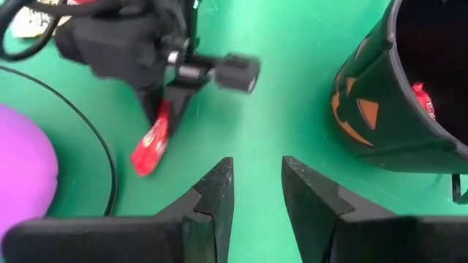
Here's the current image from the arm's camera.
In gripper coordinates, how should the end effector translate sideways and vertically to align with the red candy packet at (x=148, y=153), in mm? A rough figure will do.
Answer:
left: 99 mm and down: 54 mm
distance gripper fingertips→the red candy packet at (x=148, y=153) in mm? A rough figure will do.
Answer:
170 mm
